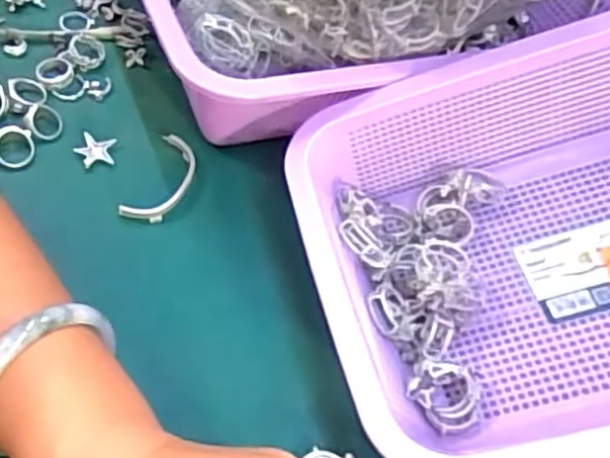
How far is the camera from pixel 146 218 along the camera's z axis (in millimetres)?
383

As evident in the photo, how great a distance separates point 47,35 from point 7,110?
0.226 ft

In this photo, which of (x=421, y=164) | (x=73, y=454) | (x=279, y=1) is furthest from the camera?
(x=421, y=164)

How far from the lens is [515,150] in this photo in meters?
0.419

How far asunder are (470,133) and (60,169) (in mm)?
226

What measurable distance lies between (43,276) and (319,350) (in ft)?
0.494

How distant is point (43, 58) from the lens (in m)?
0.426

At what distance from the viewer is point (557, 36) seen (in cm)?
37.9

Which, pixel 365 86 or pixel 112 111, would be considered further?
pixel 112 111

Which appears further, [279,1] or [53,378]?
[279,1]

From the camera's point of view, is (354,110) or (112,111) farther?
(112,111)

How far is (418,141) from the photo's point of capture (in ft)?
1.316

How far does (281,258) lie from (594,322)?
0.153 meters

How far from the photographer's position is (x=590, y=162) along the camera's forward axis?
1.383 feet

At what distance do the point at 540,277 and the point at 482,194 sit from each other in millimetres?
50

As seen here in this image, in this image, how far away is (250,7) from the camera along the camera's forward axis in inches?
14.99

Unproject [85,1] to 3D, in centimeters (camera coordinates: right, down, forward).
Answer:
(-15.0, -15.7, 46.3)

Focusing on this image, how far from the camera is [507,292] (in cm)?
39.0

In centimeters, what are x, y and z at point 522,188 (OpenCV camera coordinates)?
(11.5, -2.3, 41.7)

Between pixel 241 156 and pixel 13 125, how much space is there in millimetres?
137

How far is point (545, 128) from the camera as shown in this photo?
1.355ft

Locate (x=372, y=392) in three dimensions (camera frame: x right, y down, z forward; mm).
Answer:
(26, 68, 314)

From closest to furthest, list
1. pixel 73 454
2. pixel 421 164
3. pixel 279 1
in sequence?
1. pixel 73 454
2. pixel 279 1
3. pixel 421 164
